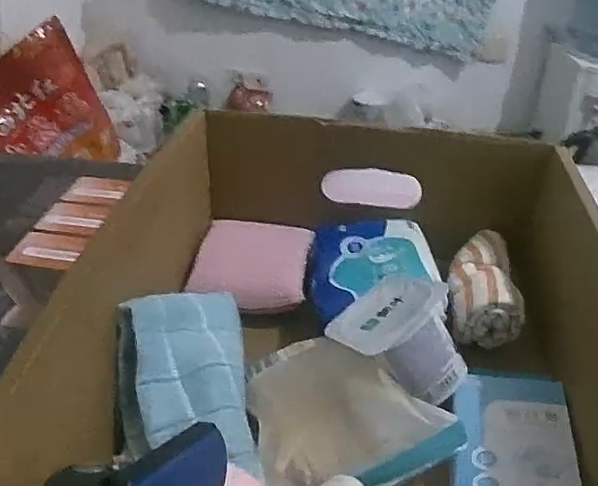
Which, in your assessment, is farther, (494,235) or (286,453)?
(494,235)

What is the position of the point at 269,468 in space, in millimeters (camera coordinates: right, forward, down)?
(-18, 332, 118)

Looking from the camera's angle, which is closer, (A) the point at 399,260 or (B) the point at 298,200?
(A) the point at 399,260

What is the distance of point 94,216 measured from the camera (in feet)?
2.242

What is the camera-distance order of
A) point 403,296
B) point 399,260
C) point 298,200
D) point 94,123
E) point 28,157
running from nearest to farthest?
point 403,296 < point 399,260 < point 298,200 < point 28,157 < point 94,123

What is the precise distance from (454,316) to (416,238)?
2.69 inches

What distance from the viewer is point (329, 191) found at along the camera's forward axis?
52.9cm

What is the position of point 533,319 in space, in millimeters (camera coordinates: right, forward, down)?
(172, 459, 57)

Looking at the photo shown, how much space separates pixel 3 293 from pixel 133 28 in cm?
158.2

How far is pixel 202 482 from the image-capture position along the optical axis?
127 mm

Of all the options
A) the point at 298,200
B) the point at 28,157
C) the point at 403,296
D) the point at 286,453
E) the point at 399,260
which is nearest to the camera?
the point at 286,453

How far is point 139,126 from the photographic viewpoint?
1.788 meters

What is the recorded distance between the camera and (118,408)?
0.354m

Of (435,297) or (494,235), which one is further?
(494,235)

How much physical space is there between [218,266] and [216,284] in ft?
0.065

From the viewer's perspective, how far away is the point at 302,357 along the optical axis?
0.385 meters

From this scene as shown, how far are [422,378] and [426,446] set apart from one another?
0.158 ft

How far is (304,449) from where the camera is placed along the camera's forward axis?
0.338 m

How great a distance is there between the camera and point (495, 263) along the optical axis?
466mm

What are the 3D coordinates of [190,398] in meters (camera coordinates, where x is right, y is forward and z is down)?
(-0.063, 0.355, 0.085)

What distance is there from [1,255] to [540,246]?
506 mm

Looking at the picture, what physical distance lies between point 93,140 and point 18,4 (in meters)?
0.404

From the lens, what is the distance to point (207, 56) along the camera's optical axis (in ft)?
6.527
